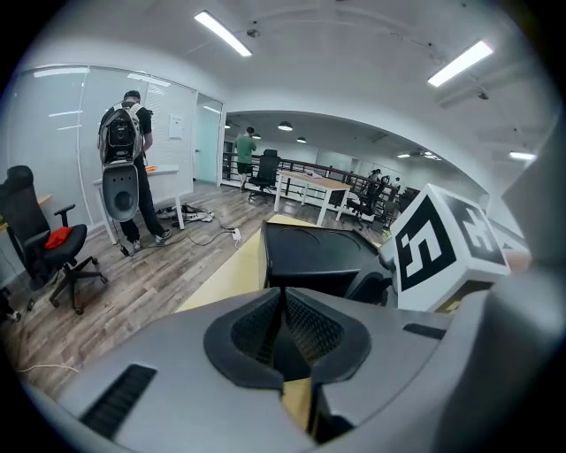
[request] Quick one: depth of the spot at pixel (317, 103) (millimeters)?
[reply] Somewhere near 2323 millimeters.
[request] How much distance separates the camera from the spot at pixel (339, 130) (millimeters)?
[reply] 3787 millimeters from the camera.
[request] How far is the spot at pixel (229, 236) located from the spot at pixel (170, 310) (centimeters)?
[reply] Looks like 102.9 centimeters.
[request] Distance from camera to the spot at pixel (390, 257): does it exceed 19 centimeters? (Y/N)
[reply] N
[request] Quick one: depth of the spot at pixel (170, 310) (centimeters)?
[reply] Estimated at 69.1 centimeters.
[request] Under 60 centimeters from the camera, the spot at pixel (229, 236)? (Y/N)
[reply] N
